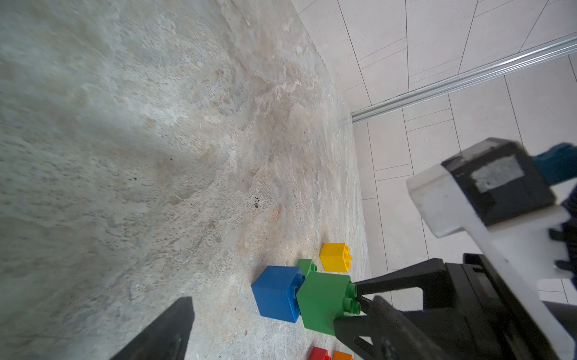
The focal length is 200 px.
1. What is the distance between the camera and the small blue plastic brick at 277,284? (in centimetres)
The camera is 17.3 cm from the small blue plastic brick at 277,284.
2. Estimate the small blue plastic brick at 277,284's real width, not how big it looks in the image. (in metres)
I'd estimate 0.038 m.
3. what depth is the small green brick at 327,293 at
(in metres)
0.163 m from the camera.
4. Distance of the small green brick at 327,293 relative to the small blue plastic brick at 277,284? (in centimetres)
The distance is about 4.2 cm.
